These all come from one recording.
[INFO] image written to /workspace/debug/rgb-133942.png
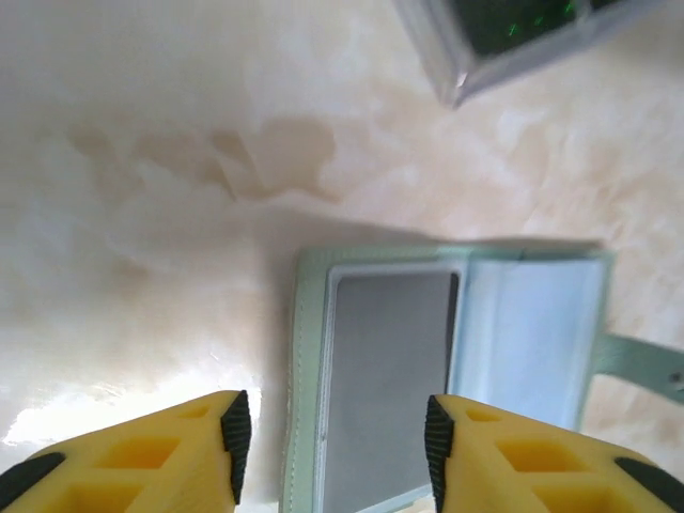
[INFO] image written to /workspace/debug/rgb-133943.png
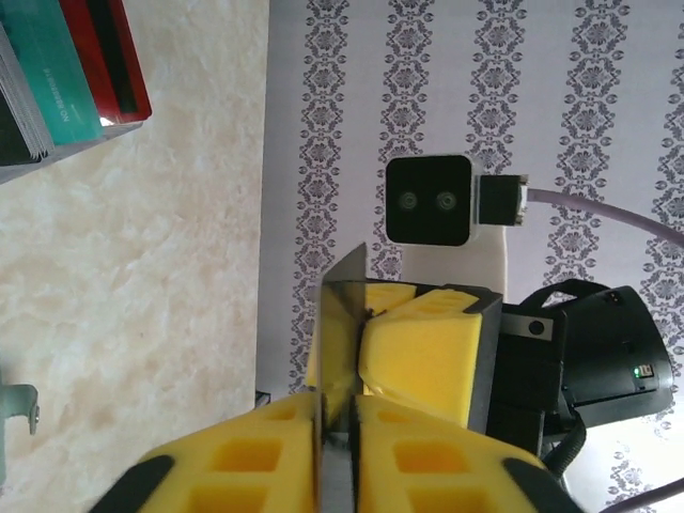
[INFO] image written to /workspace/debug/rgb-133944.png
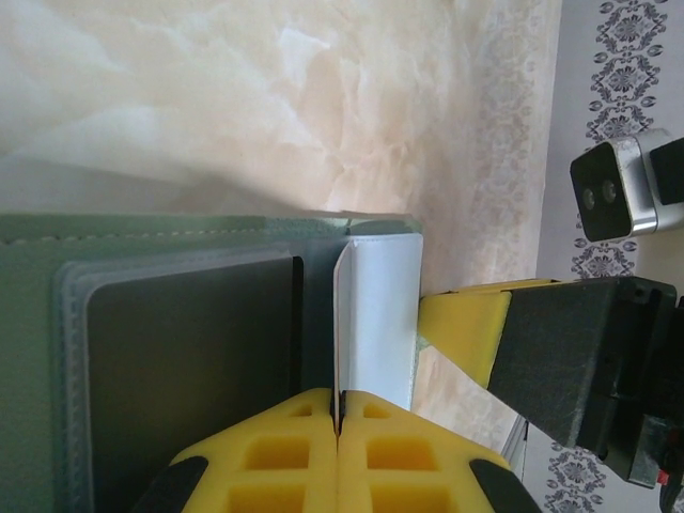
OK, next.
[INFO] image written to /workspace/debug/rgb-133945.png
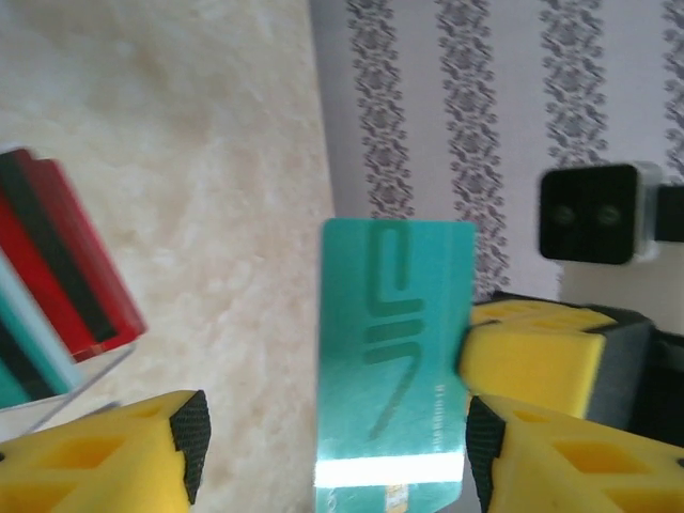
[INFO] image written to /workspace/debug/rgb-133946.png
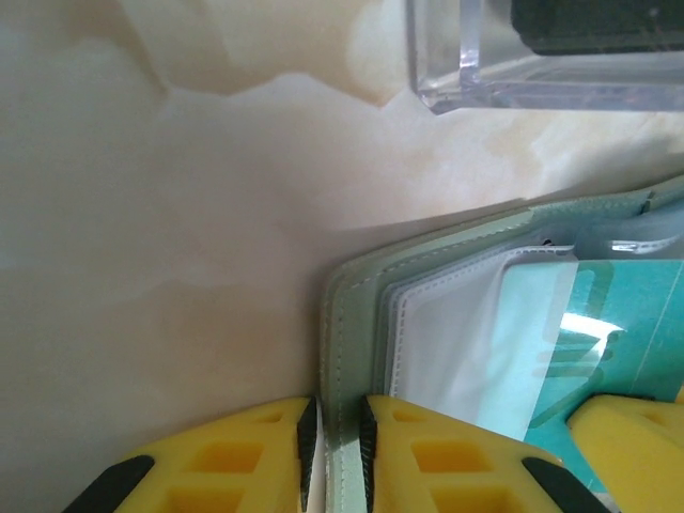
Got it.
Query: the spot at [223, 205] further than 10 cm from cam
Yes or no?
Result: no
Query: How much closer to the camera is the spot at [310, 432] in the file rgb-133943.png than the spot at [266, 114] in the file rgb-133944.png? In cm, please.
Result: 2.8
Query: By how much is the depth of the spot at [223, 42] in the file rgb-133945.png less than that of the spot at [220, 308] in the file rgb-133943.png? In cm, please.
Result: 15.1
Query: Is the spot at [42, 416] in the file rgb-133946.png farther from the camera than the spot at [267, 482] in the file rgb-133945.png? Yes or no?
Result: no
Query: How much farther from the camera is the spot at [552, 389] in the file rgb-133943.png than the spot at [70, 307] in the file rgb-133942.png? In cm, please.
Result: 4.6
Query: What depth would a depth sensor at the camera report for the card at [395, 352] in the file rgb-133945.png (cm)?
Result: 11.4
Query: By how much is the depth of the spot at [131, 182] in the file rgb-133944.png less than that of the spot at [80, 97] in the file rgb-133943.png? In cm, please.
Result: 15.6
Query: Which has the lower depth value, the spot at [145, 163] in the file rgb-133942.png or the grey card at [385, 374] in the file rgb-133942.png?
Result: spot at [145, 163] in the file rgb-133942.png
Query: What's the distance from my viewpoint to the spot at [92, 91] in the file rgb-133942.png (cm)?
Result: 11.1
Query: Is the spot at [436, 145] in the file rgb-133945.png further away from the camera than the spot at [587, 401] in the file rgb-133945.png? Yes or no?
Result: yes
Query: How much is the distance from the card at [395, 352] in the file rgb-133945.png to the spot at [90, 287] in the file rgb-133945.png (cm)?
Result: 13.6
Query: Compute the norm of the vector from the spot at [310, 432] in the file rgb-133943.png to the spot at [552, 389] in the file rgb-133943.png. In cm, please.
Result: 13.0
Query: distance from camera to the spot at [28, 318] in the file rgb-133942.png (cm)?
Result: 11.4
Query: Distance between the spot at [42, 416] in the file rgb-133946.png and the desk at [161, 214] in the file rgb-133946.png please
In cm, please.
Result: 3.6
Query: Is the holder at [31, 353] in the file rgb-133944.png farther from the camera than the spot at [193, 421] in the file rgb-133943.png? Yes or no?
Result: no
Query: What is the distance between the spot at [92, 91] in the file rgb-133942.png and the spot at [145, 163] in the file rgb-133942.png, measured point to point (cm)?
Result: 2.2
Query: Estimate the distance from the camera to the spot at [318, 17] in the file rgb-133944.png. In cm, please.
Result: 11.3
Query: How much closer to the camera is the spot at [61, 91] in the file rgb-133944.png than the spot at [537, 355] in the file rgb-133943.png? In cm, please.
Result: 11.0
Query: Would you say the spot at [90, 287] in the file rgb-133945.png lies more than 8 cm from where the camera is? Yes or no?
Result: yes
